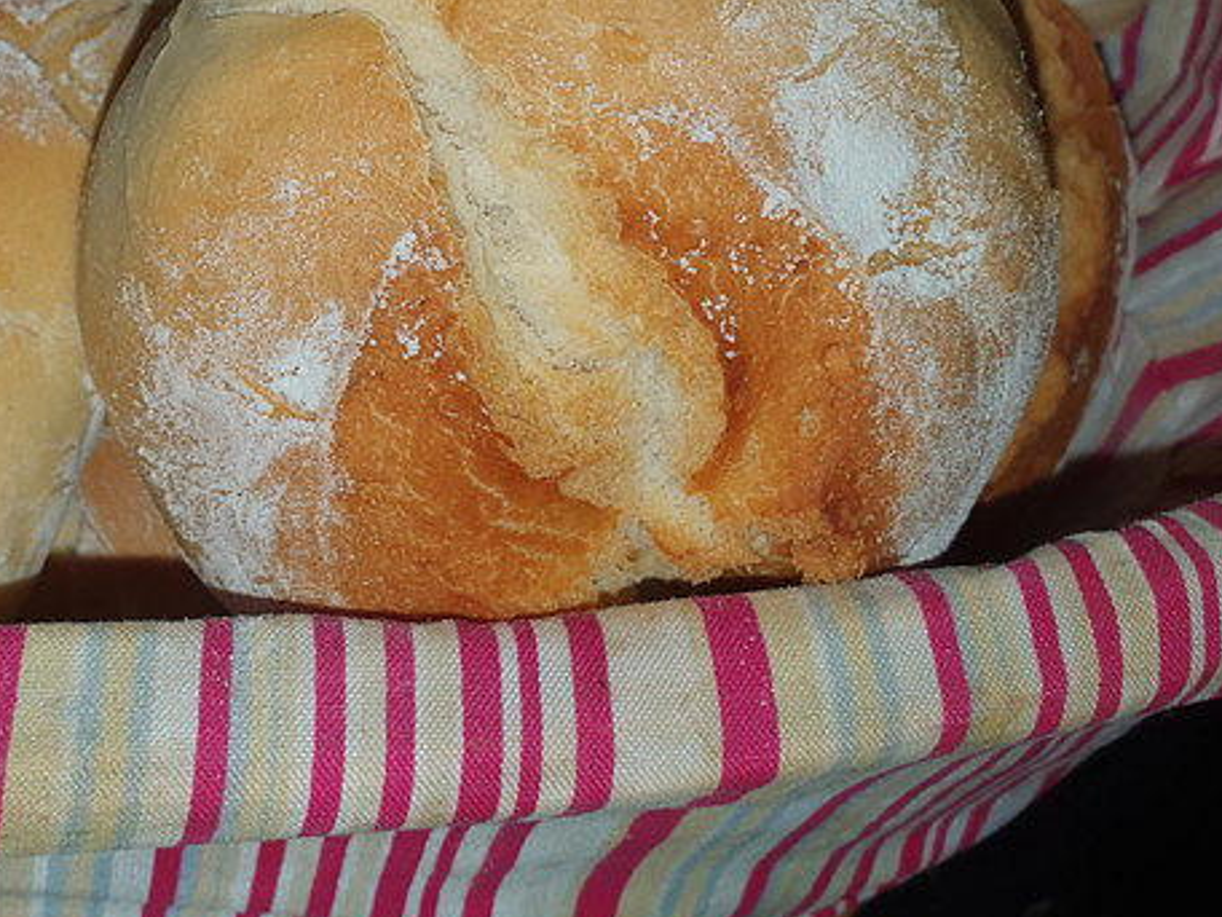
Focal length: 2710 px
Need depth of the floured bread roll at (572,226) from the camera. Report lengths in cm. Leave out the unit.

27.4

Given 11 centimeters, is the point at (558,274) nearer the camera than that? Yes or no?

No.

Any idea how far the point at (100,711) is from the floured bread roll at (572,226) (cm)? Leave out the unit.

6.7

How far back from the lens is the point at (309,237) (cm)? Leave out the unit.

27.8

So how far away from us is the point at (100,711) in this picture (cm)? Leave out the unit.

25.6

